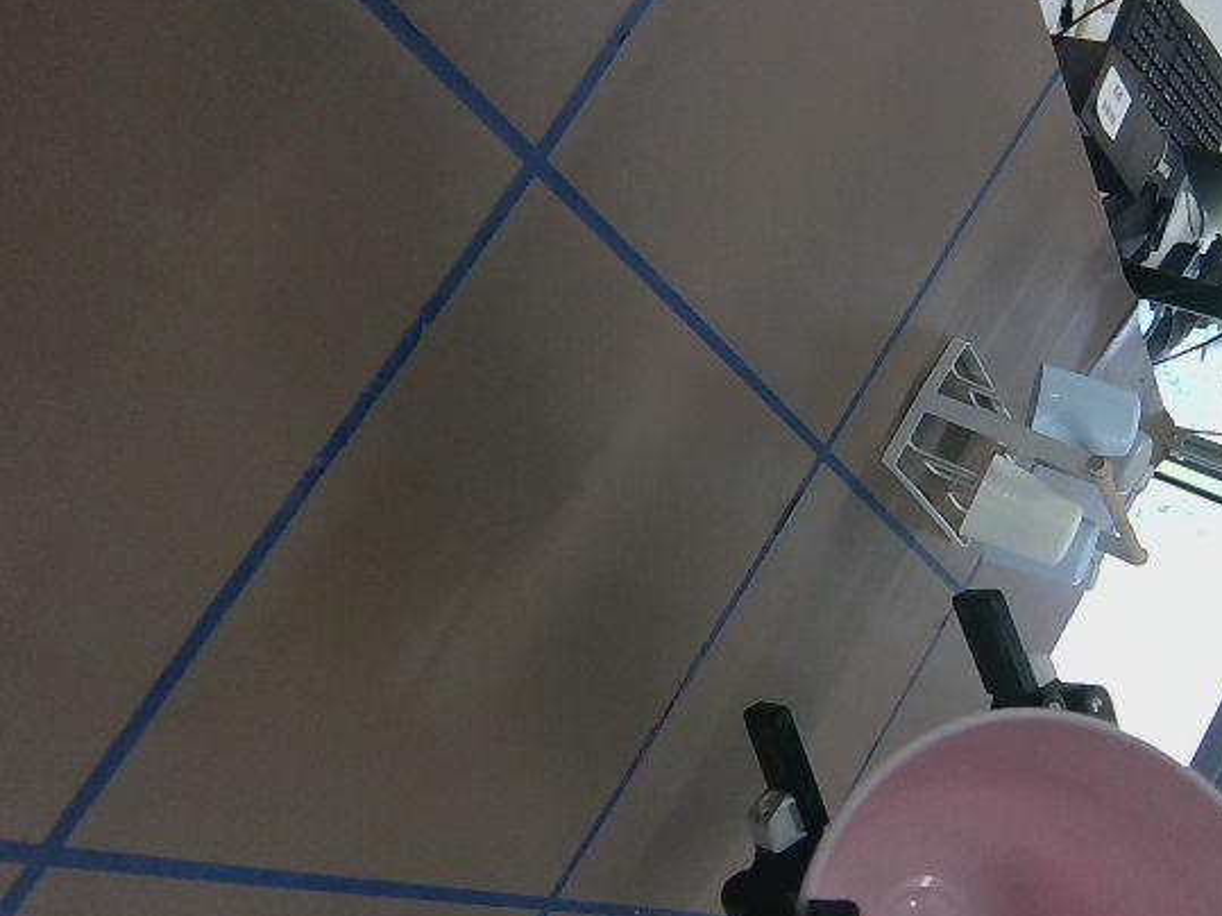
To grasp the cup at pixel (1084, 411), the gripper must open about 56 mm.
